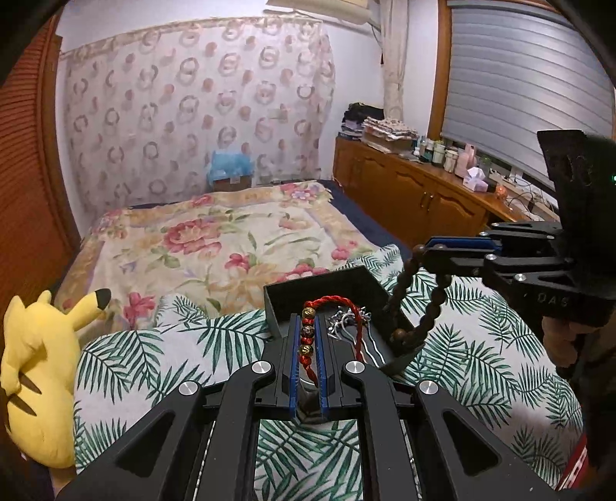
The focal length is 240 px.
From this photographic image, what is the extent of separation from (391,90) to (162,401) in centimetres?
224.6

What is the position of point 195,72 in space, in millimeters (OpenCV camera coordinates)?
(-838, -1411, 1188)

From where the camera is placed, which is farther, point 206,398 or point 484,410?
point 484,410

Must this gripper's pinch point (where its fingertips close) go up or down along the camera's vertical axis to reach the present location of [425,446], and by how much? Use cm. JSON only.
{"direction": "down", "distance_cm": 1.9}

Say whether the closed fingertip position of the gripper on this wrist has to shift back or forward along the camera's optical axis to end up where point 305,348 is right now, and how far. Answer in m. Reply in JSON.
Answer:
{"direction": "back", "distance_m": 0.018}

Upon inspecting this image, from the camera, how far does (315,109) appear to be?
1729mm

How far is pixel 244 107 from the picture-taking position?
153.7cm

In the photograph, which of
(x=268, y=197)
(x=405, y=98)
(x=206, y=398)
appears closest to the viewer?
(x=206, y=398)

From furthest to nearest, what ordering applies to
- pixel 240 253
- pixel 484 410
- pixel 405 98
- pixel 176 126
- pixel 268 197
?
pixel 405 98, pixel 176 126, pixel 268 197, pixel 240 253, pixel 484 410

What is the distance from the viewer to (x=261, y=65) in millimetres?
1352

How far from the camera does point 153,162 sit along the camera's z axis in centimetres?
145.3

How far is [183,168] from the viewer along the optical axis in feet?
5.270

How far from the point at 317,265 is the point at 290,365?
72.8cm

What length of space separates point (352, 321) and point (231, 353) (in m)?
0.146

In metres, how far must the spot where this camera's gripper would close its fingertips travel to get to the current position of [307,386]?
0.072

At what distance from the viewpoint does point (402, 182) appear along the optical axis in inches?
57.19

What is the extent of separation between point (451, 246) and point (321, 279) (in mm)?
152

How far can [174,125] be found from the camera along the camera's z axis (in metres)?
1.370

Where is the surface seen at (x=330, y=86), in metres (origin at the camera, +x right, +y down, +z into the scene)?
(0.193, -1.525, 1.635)

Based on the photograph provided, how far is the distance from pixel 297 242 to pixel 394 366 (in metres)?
0.758

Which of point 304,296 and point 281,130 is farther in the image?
point 281,130

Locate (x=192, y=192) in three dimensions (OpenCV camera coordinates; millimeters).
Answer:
(-963, -580, 1757)

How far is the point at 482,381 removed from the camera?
0.214 metres

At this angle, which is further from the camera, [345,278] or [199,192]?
[199,192]

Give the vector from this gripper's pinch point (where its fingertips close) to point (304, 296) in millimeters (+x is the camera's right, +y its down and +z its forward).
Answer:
(-3, 5, 140)

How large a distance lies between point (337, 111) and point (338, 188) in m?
1.017

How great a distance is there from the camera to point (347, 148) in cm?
191.1
